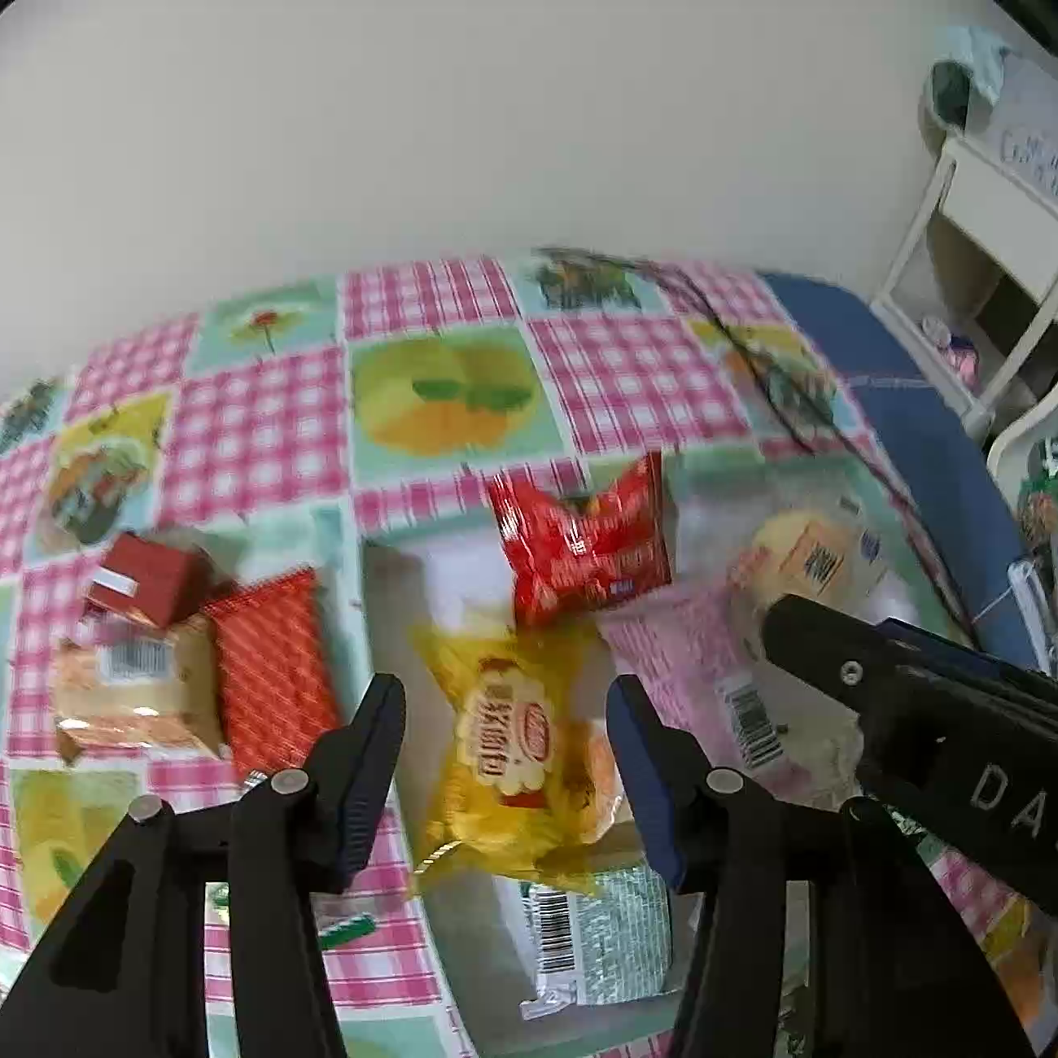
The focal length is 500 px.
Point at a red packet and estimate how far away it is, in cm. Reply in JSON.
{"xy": [596, 556], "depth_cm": 19.2}
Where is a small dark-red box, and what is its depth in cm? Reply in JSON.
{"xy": [149, 582], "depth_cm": 19.8}
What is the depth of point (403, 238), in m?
0.330
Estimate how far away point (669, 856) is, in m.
0.069
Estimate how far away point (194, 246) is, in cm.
27.7
